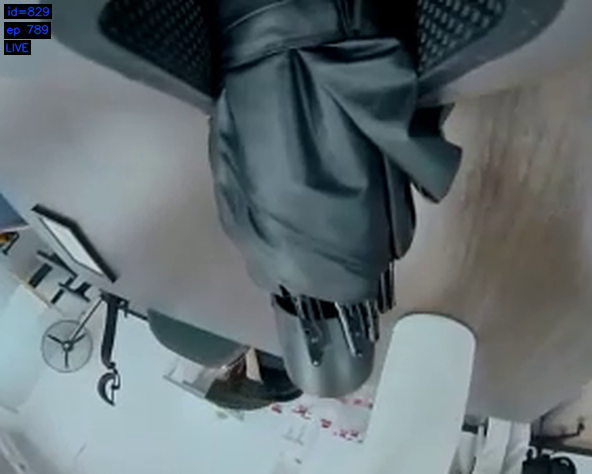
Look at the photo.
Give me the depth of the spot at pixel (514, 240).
Approx. 19 cm.
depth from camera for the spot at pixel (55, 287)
Approx. 372 cm.
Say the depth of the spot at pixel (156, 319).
Approx. 99 cm.
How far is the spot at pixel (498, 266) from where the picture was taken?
Approx. 21 cm.
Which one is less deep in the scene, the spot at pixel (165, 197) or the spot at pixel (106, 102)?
The spot at pixel (106, 102).
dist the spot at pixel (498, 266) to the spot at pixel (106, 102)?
Approx. 36 cm.
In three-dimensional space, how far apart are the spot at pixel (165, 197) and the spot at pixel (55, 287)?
Approx. 463 cm.
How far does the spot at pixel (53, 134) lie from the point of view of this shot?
Approx. 34 cm.
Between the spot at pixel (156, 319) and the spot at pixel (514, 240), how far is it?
Approx. 104 cm.
